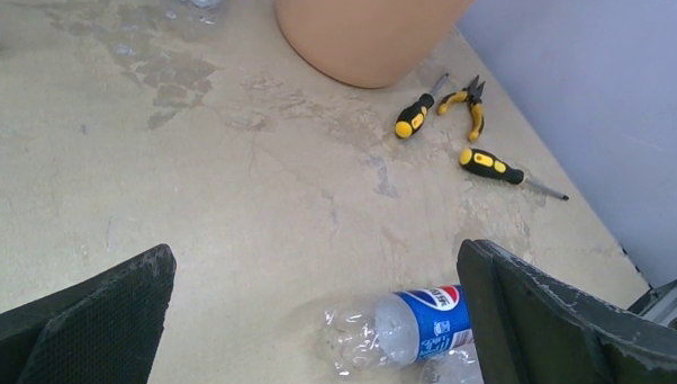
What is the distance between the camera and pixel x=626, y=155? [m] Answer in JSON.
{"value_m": 0.717}
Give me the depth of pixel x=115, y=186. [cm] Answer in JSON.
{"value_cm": 39.9}
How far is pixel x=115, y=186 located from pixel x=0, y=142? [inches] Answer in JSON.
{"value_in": 3.5}
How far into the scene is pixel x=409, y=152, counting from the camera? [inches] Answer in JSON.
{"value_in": 23.3}
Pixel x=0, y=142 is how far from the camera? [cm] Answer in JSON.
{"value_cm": 37.5}
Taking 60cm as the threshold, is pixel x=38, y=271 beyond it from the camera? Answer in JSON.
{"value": false}
